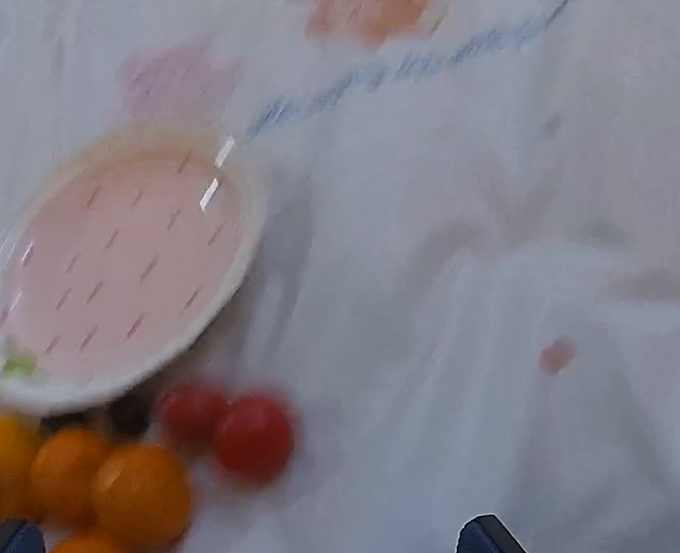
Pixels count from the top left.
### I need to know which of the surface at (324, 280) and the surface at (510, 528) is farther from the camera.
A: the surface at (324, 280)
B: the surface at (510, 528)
A

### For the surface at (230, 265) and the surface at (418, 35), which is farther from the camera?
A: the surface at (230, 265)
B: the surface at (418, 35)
B

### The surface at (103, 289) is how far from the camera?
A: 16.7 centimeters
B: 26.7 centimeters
B

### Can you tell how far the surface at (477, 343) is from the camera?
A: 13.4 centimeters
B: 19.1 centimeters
B

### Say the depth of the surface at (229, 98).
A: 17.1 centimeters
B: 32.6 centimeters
B

